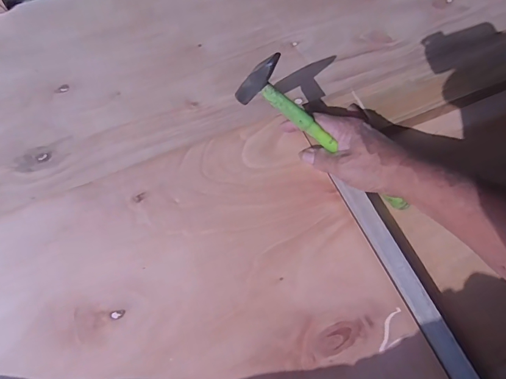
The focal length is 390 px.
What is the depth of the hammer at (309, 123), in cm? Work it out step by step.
Edge pixels: (237, 89), (408, 206)
Actual size across the line of sight ≈ 23.7 cm
Size in the image = √((408 - 237)² + (206 - 89)²) = 207 px
Distance = focal length × actual size / size in the image = 390 × 23.7 / 207 = 44.7 cm
